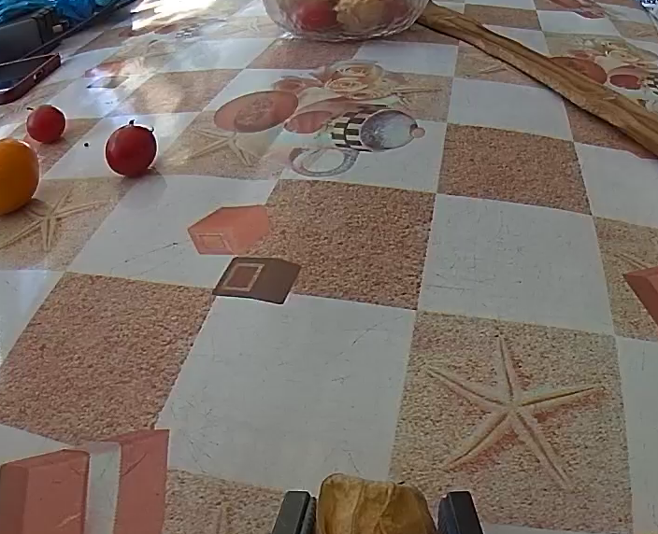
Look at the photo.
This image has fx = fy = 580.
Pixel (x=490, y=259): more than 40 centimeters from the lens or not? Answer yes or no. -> no
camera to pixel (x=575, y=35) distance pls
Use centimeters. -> 38.8 centimeters
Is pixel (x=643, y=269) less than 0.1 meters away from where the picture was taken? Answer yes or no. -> no
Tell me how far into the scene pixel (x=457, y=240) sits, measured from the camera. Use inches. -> 7.7 inches
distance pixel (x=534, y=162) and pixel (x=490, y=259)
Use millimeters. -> 74 millimeters
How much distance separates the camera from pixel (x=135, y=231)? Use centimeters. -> 21.2 centimeters
